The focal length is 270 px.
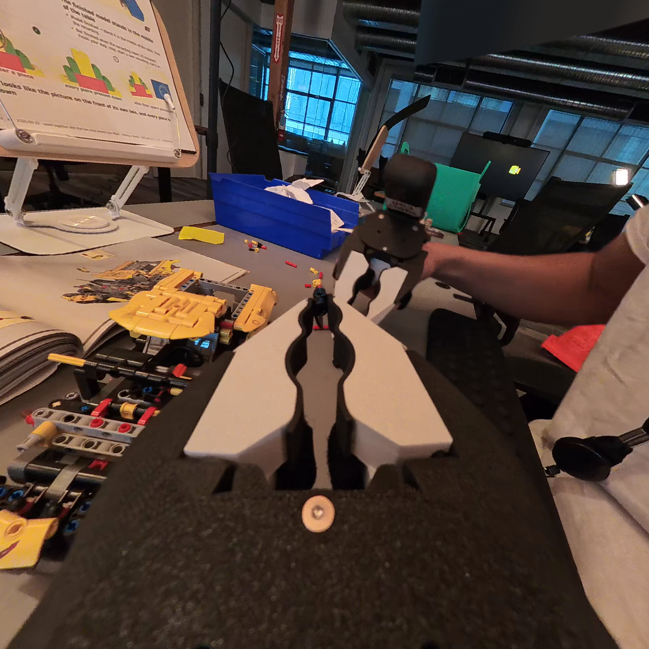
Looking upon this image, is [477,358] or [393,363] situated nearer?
[393,363]

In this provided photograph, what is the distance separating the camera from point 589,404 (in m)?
0.244

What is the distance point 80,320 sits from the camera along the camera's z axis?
240 mm

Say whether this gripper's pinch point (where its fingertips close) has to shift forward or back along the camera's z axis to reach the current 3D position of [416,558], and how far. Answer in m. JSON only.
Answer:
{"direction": "back", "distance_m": 0.108}

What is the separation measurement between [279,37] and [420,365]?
502.8 centimetres

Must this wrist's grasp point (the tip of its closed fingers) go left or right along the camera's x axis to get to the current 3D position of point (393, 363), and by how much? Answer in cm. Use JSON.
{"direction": "right", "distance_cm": 2.3}

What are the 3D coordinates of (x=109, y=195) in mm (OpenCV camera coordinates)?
(-2047, -1224, 2591)

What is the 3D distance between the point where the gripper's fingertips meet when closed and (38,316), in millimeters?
265

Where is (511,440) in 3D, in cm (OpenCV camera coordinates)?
(16.0, 9.9, 23.2)

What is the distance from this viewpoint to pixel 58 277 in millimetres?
290

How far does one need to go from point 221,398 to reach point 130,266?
39.6cm

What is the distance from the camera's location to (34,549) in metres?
0.112

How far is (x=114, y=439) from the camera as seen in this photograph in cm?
16.2

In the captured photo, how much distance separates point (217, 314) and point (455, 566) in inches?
8.34

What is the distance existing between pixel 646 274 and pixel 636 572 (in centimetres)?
23.2

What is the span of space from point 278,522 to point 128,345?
0.890 feet

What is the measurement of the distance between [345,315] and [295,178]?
1.394 m

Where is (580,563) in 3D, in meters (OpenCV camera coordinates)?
(0.172, 0.161, 0.183)

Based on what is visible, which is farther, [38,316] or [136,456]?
[38,316]

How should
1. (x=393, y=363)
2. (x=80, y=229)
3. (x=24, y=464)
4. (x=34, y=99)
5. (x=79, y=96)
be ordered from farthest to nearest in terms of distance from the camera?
1. (x=80, y=229)
2. (x=79, y=96)
3. (x=34, y=99)
4. (x=24, y=464)
5. (x=393, y=363)

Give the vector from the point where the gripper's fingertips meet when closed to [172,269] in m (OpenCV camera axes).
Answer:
(-0.219, -0.065, 0.241)

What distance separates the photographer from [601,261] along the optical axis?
1.074 feet

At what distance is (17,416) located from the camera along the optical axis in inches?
7.14

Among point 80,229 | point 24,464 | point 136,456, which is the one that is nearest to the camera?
point 136,456

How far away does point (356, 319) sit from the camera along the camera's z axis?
0.112 metres

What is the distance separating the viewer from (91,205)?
85.10 inches

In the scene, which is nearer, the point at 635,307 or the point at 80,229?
the point at 635,307
